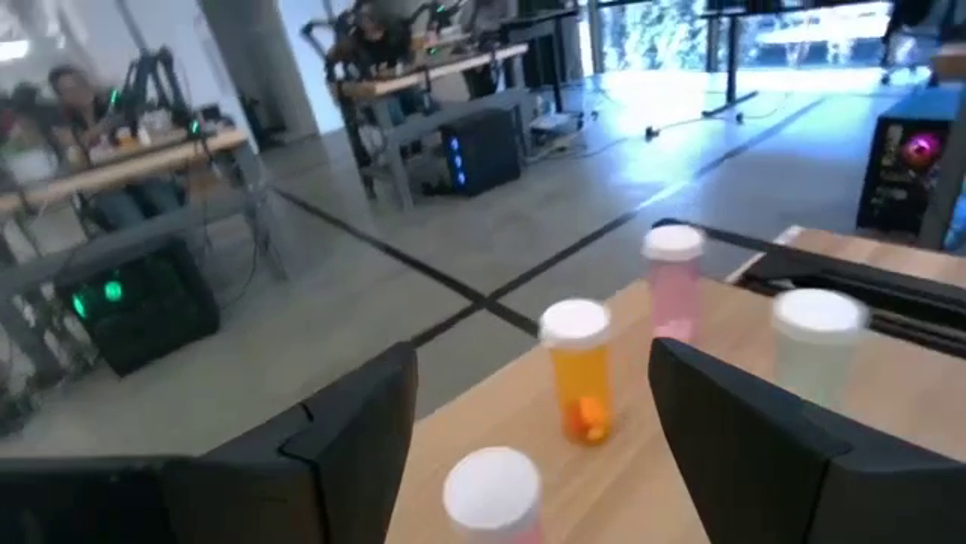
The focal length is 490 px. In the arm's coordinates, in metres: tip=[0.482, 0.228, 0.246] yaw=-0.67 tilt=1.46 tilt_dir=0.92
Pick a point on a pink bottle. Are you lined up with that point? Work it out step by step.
Pink bottle: at (491, 491)
Going straight down, the gripper lands at: (549, 487)
Offset right in the image ≈ -0.016 m
Offset up in the image ≈ 0.000 m
Image right, in the arm's axes = (cos(yaw), sin(yaw)) = (cos(-0.67), sin(-0.67)) = (0.784, -0.621)
Image up, in the arm's axes = (-sin(yaw), cos(yaw)) = (0.621, 0.784)
Move = offset right × image right + offset up × image up = -0.016 × (0.784, -0.621) + 0.000 × (0.621, 0.784) = (-0.013, 0.010) m
Goal = tip + move = (0.482, 0.228) + (-0.013, 0.010) = (0.469, 0.238) m
Distance to move = √((-0.013)² + 0.010²) = 0.016 m
Lined up (within 0.02 m)? 0.016 < 0.02, so yes
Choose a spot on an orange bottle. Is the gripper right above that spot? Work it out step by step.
Orange bottle: at (575, 370)
Going straight down, the gripper lands at: (549, 487)
Offset right in the image ≈ 0.016 m
Offset up in the image ≈ 0.068 m
Image right, in the arm's axes = (cos(yaw), sin(yaw)) = (cos(-0.67), sin(-0.67)) = (0.784, -0.621)
Image up, in the arm's axes = (-sin(yaw), cos(yaw)) = (0.621, 0.784)
Move = offset right × image right + offset up × image up = 0.016 × (0.784, -0.621) + 0.068 × (0.621, 0.784) = (0.055, 0.043) m
Goal = tip + move = (0.482, 0.228) + (0.055, 0.043) = (0.537, 0.271) m
Distance to move = √(0.055² + 0.043²) = 0.070 m
Lined up (within 0.02 m)? 0.070 ≥ 0.02, so no
